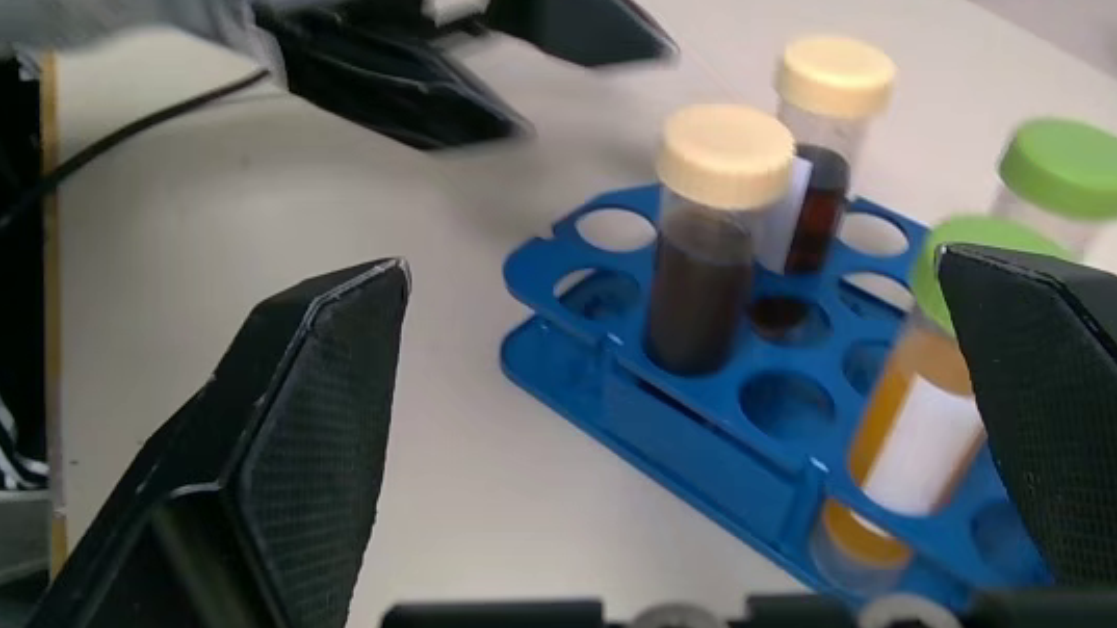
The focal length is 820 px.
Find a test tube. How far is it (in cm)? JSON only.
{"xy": [726, 157], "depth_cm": 18.6}
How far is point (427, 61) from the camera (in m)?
0.230
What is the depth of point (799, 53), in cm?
23.7
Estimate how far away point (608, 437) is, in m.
0.261
